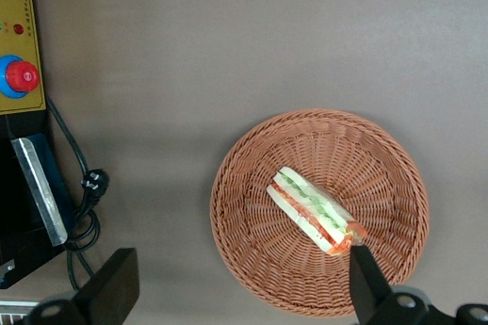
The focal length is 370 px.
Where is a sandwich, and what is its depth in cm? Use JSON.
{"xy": [316, 221], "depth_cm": 44.0}
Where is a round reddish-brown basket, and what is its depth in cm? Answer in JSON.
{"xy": [269, 258], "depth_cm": 55.3}
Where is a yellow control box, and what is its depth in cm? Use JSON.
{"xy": [14, 80], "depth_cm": 49.0}
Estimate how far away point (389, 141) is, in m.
0.47
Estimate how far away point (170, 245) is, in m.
0.58
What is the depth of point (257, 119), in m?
0.54
